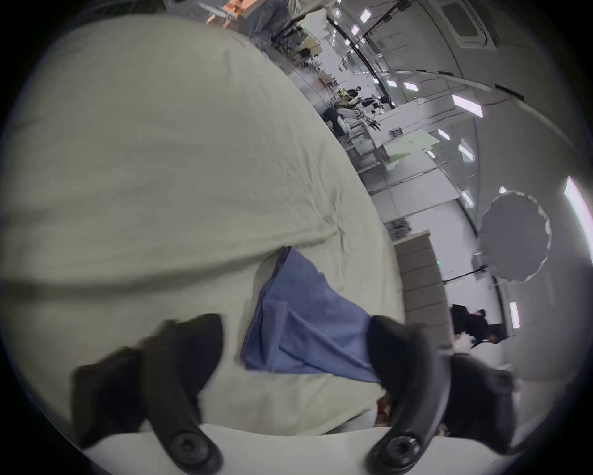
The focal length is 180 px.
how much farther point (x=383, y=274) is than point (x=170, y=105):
58.0 centimeters
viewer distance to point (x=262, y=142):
26.0 centimeters
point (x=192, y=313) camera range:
10.7 centimeters
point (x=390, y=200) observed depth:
317.0 centimeters
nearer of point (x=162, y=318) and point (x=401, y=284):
point (x=162, y=318)
